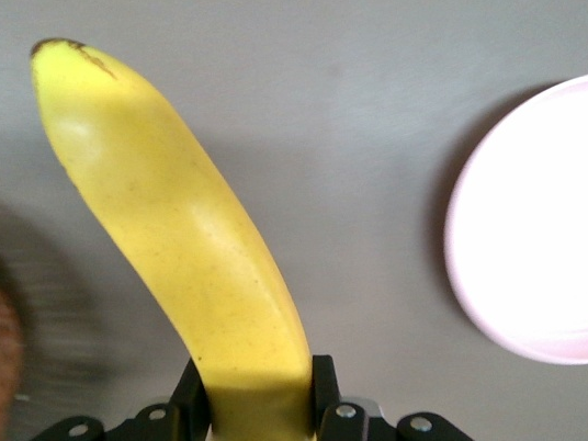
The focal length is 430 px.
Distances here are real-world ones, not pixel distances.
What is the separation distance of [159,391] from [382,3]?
321 mm

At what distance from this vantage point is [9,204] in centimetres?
29.7

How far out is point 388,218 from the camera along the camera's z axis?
301 mm

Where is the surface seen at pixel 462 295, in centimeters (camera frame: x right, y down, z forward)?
(11.5, 5.1, 29.0)

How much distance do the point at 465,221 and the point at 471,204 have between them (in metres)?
0.01

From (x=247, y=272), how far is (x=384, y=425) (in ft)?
0.19

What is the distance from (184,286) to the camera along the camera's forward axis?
11.6cm

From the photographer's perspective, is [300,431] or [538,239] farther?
[538,239]

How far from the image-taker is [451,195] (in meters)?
0.30

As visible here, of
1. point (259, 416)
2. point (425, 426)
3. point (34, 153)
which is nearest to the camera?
point (425, 426)

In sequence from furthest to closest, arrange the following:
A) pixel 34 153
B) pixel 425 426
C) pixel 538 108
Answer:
1. pixel 34 153
2. pixel 538 108
3. pixel 425 426

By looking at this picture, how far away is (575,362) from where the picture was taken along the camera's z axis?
0.30 meters

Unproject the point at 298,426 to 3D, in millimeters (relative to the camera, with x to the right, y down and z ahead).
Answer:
(2, 64, 131)

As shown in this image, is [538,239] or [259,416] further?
[538,239]

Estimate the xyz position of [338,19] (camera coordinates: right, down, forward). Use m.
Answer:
(0.029, -0.131, 0.276)

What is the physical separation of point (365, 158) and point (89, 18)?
8.05 inches

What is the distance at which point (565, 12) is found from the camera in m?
0.28

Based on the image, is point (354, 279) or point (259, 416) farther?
point (354, 279)

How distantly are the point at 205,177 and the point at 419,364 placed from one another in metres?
0.27

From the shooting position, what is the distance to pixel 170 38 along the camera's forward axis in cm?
27.7

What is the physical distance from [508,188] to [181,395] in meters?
0.25

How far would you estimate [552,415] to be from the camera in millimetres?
333

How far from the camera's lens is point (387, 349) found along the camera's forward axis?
320 mm
